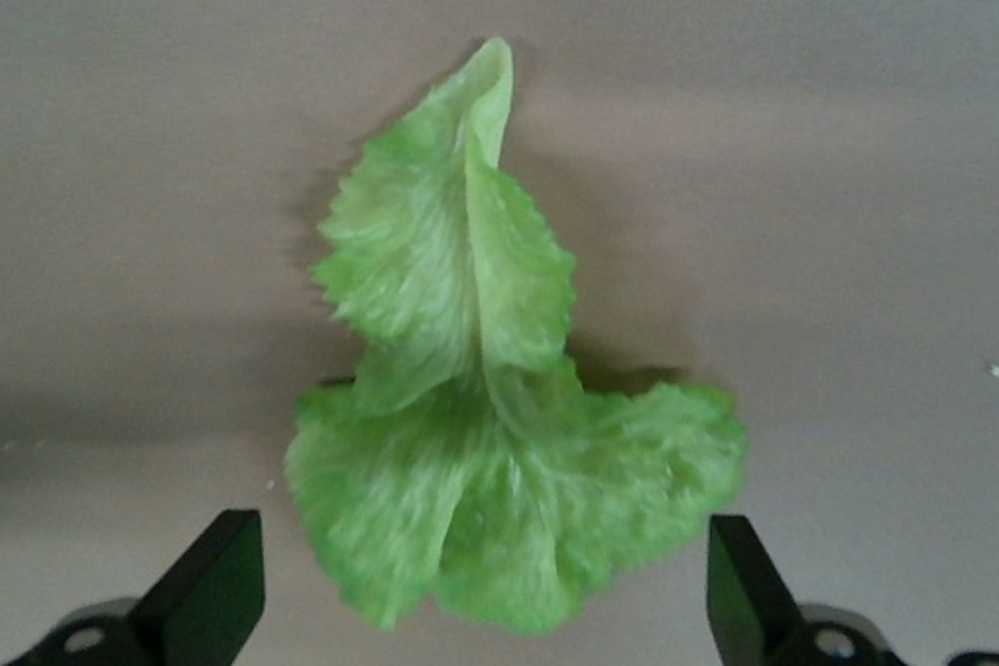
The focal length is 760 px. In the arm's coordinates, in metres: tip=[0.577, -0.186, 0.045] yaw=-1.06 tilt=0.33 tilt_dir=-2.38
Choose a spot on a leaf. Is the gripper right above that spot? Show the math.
Leaf: at (469, 372)
Going straight down, the gripper lands at: (486, 425)
Gap right in the picture ~ -0.004 m
Gap up in the picture ~ 0.016 m
Picture right, in the arm's axes = (cos(yaw), sin(yaw)) = (cos(-1.06), sin(-1.06)) = (0.489, -0.872)
Picture up, in the arm's axes = (-sin(yaw), cos(yaw)) = (0.872, 0.489)
Move = gap right * picture right + gap up * picture up = -0.004 * (0.489, -0.872) + 0.016 * (0.872, 0.489) = (0.012, 0.011) m
Target = tip + move = (0.577, -0.186) + (0.012, 0.011) = (0.589, -0.175) m
Distance to move = sqrt(0.012**2 + 0.011**2) = 0.016 m
Lined up (within 0.02 m)? 0.016 < 0.02, so yes
